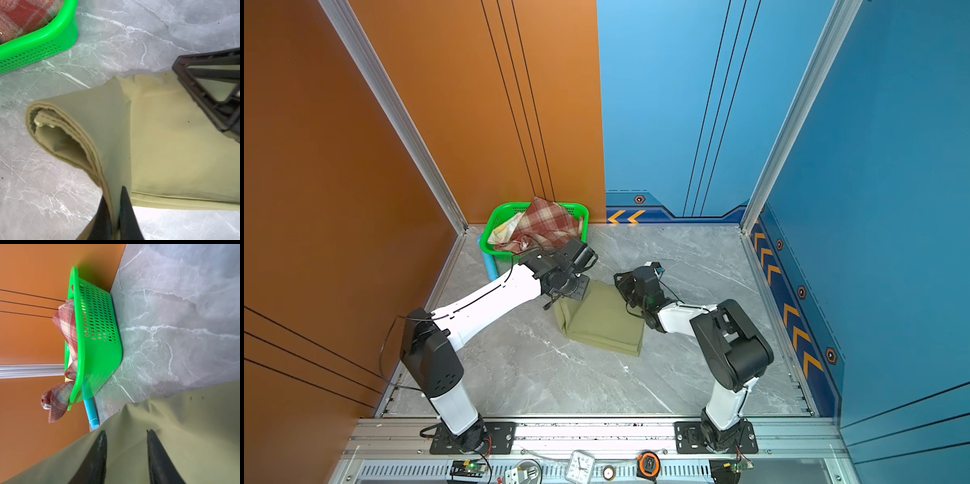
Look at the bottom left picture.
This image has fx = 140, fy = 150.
**Operator question: is the green basket at (99, 337) on the right of the gripper?**
No.

**Along the gripper's pointing direction, how far is the fingertip plane from the green basket at (99, 337), in millimeters? Reply in plain English.**
In the pointing direction, the distance still to close between the jaws and the green basket at (99, 337) is 186 millimetres.

